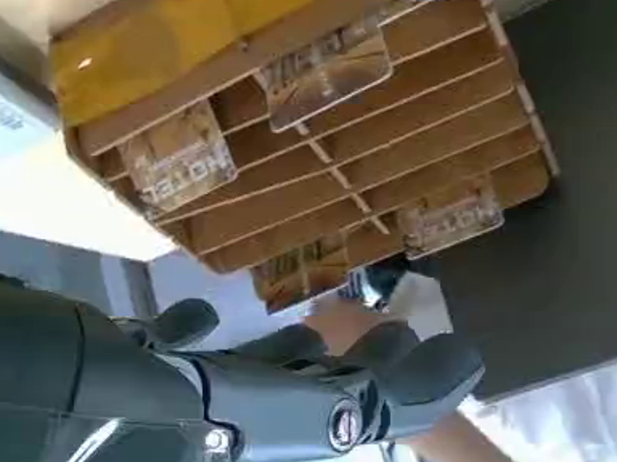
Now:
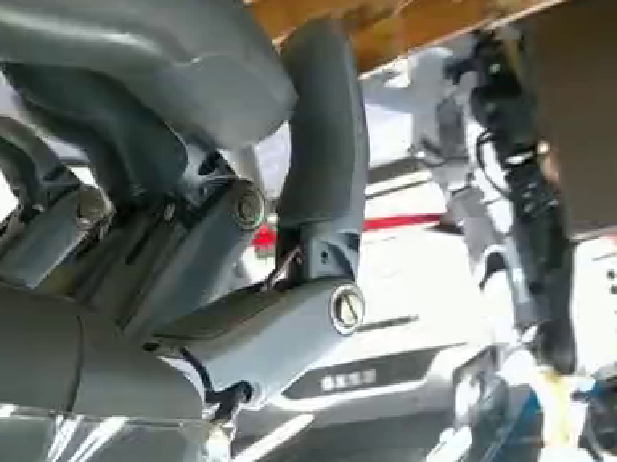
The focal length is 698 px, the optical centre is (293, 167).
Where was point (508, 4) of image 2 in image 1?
[422, 244]
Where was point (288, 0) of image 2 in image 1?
[267, 239]
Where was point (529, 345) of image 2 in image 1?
out of view
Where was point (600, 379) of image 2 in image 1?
out of view
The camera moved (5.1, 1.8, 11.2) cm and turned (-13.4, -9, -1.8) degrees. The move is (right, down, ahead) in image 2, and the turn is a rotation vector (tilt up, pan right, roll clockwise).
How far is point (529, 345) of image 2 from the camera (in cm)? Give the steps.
Same point in image 1: out of view, so can't triangulate
Depth by eye: about 192.7 cm
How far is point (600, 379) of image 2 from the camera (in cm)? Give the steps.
Same point in image 1: out of view, so can't triangulate
Depth by eye: about 193.7 cm
